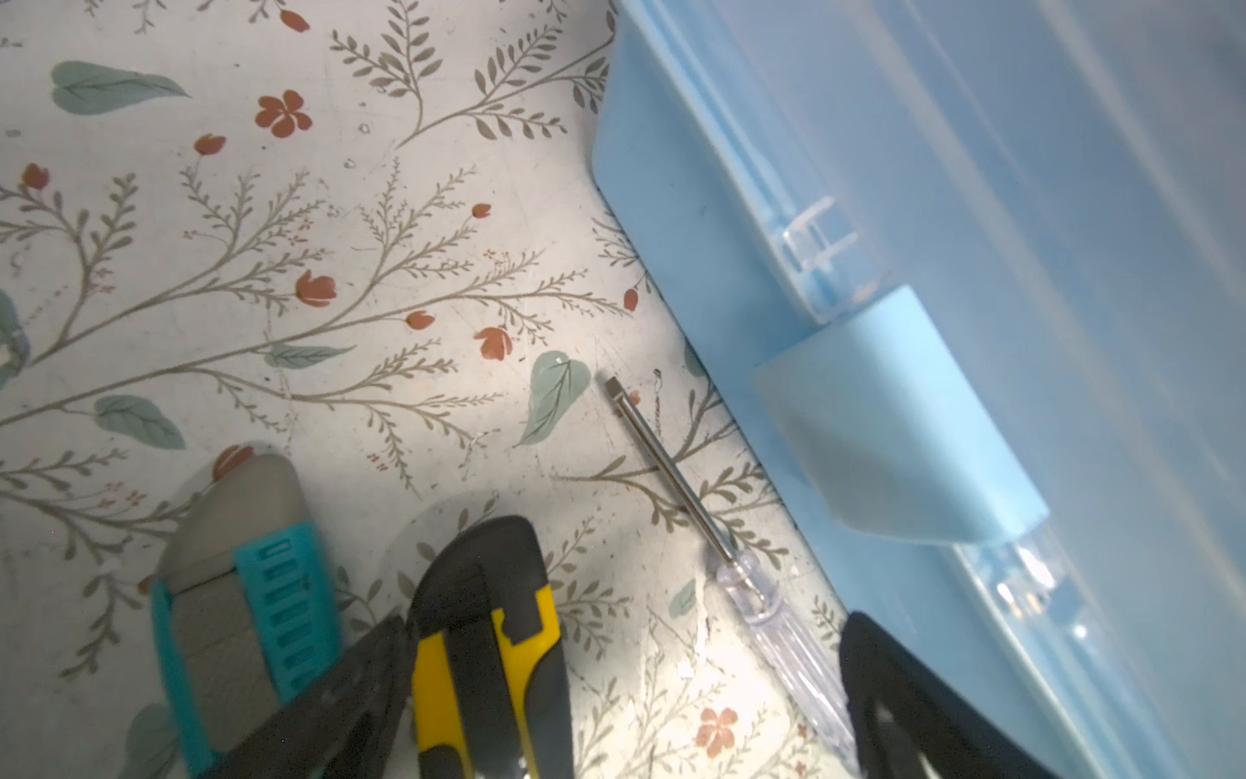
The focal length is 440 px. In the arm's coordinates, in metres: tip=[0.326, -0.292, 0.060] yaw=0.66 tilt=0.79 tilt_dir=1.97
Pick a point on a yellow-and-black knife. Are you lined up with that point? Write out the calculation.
Yellow-and-black knife: at (485, 648)
Spot straight below the gripper: (583, 607)
Offset right in the image ≈ -0.028 m
Offset up in the image ≈ -0.006 m
Image right, in the arm's axes = (cos(yaw), sin(yaw)) = (cos(0.66), sin(0.66)) = (0.790, 0.613)
Image up, in the arm's axes = (-sin(yaw), cos(yaw)) = (-0.613, 0.790)
Move = offset right × image right + offset up × image up = -0.028 × (0.790, 0.613) + (-0.006) × (-0.613, 0.790) = (-0.018, -0.022) m
New position = tip + move = (0.326, -0.292) + (-0.018, -0.022) = (0.308, -0.314) m
Distance to move = √((-0.018)² + (-0.022)²) = 0.028 m
Lined up (within 0.02 m)? 0.028 ≥ 0.02, so no
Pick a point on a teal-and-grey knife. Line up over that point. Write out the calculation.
Teal-and-grey knife: at (248, 593)
Spot straight below the gripper: (583, 607)
Offset right in the image ≈ -0.085 m
Offset up in the image ≈ 0.009 m
Image right, in the arm's axes = (cos(yaw), sin(yaw)) = (cos(0.66), sin(0.66)) = (0.790, 0.613)
Image up, in the arm's axes = (-sin(yaw), cos(yaw)) = (-0.613, 0.790)
Move = offset right × image right + offset up × image up = -0.085 × (0.790, 0.613) + 0.009 × (-0.613, 0.790) = (-0.073, -0.045) m
New position = tip + move = (0.326, -0.292) + (-0.073, -0.045) = (0.253, -0.337) m
Distance to move = √((-0.073)² + (-0.045)²) = 0.086 m
Lined up before moving (within 0.02 m)? 0.086 ≥ 0.02, so no
